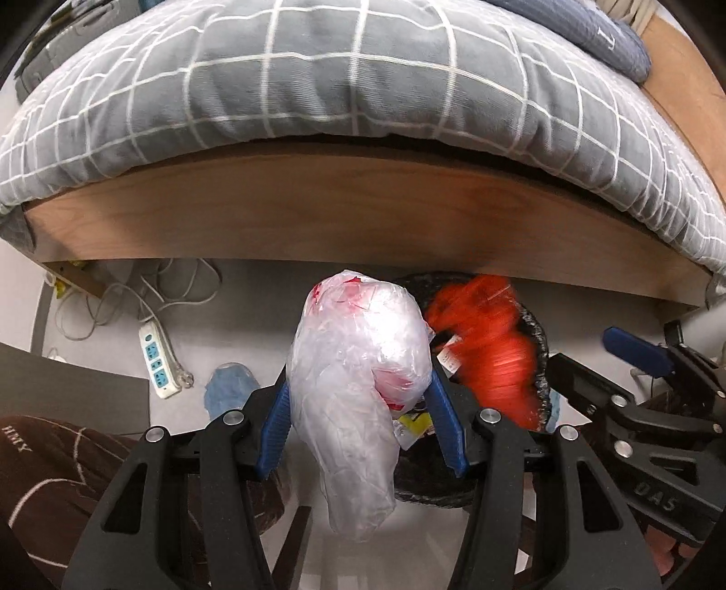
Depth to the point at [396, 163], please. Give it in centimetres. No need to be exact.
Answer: 18 cm
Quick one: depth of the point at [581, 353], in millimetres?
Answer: 584 mm
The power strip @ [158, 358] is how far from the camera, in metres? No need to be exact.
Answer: 0.48 m
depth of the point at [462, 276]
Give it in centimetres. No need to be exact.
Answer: 33 cm
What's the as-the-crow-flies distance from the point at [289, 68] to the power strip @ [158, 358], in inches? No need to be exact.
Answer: 24 in
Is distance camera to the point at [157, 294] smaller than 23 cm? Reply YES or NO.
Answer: NO
